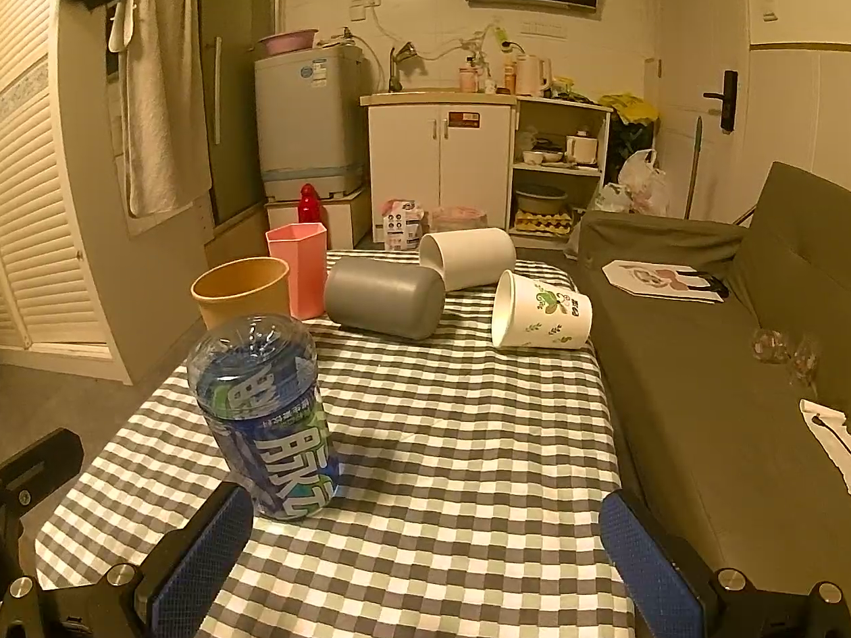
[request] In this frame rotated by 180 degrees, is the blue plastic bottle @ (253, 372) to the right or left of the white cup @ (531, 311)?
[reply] right
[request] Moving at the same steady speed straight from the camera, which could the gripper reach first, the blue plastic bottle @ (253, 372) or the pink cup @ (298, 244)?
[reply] the blue plastic bottle
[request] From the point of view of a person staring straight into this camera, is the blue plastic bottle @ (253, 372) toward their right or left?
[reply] right
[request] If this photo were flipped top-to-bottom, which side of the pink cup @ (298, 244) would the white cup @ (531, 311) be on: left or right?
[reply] right
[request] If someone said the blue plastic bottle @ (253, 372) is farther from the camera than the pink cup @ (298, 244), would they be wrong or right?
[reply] wrong
